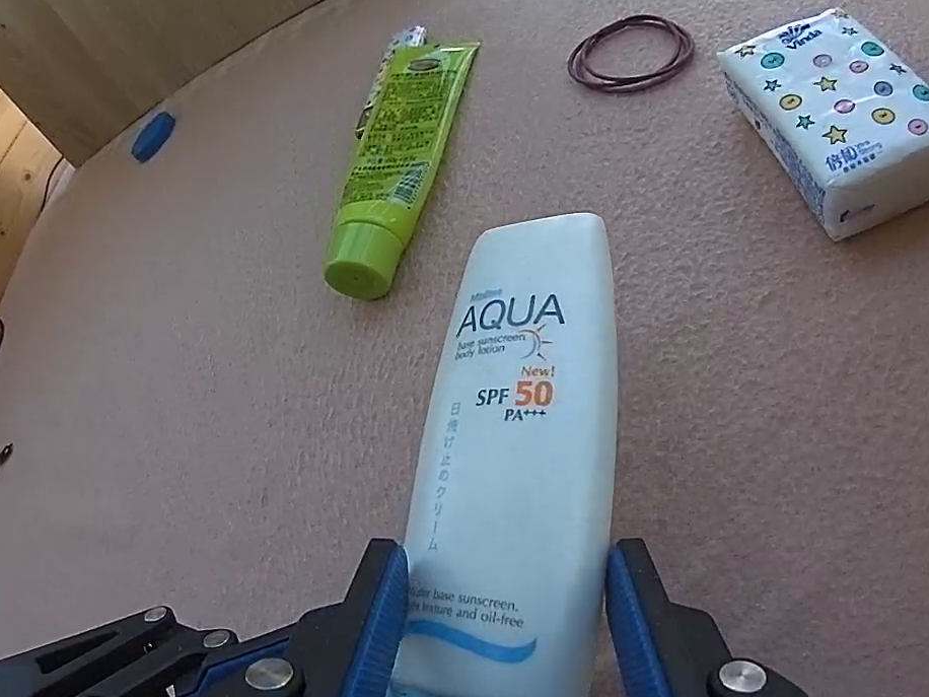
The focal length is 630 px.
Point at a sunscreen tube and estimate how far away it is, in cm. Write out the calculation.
Location: (513, 476)
Opposite edges: (409, 510), (609, 535)
Apparent span = sqrt((609 - 409)**2 + (535 - 510)**2) = 202 px
Real span ~ 4.2 cm
Depth = focal length * real span / apparent span = 630 * 4.2 / 202 = 13.1 cm
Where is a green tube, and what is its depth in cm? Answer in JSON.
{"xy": [396, 159], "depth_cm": 25.6}
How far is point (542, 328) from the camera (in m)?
0.14
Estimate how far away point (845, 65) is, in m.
0.15
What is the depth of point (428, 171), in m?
0.25
